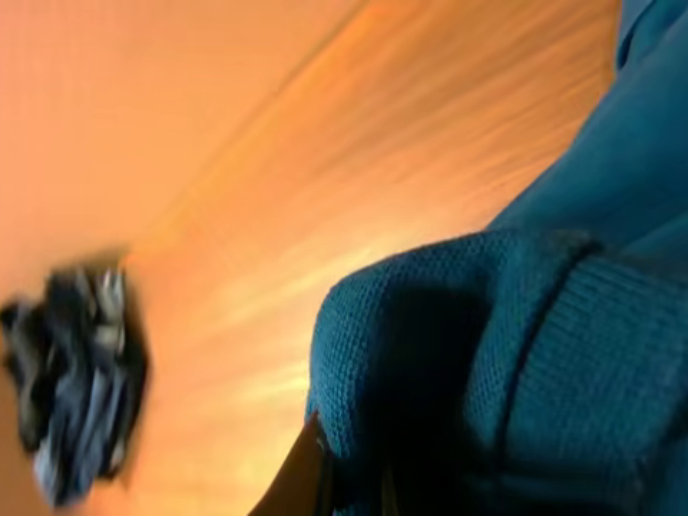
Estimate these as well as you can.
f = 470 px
Q1. distance from the surface at (275, 23) to the surface at (518, 426) in centimeters? Tell me briefly.
A1. Straight line: 33.0 cm.

Q2. Let me know the depth of the blue knit at (585, 330). Give it in centimeters. Tell me briefly.
A2. Roughly 7.3 cm from the viewpoint.

Q3. So how far away from us is the surface at (297, 113) in this picture in centimeters? Answer in a sentence.
A3. The depth is 38.4 cm.

Q4. the depth at the surface at (73, 488) in centimeters? Answer in a sentence.
A4. Its depth is about 64.1 cm.

Q5. In the actual world, the blue knit at (585, 330) is how far from the surface at (443, 86) in centimeters? Tell me briefly.
A5. About 22.9 cm apart.

Q6. Which object, the surface at (443, 86) or the surface at (518, 426), has more distance to the camera? Answer in a sentence.
A6. The farther one is the surface at (443, 86).

Q7. Measure how far the surface at (297, 113) and the surface at (73, 488) are from each other. Give it in centimeters. Answer in a sentence.
A7. That's roughly 59.7 cm.

